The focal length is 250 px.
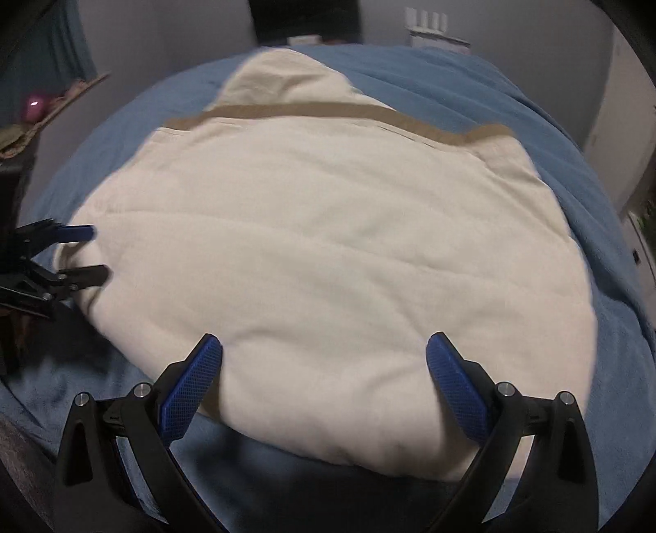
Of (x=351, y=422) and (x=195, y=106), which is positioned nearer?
(x=351, y=422)

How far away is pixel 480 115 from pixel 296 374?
44.2 cm

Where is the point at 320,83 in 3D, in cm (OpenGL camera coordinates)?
(-0.7, 20.5, -23.0)

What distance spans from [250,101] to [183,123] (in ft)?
0.423

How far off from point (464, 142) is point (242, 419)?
0.309 m

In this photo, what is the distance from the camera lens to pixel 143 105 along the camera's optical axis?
2.123ft

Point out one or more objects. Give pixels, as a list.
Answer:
- cream garment [328, 245]

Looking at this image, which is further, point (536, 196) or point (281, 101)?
point (281, 101)

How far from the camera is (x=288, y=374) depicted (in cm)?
13.5

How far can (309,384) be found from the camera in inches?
5.17

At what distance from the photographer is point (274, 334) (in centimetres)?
14.4

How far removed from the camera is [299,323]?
14.6 cm

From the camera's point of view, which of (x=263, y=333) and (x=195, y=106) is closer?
(x=263, y=333)

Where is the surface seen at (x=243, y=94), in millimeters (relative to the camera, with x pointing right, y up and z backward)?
(-103, 214, -248)

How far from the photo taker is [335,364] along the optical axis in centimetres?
13.7

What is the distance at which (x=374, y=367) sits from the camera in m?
0.134

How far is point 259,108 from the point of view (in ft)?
0.801

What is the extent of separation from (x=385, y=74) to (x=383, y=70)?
0.116 feet
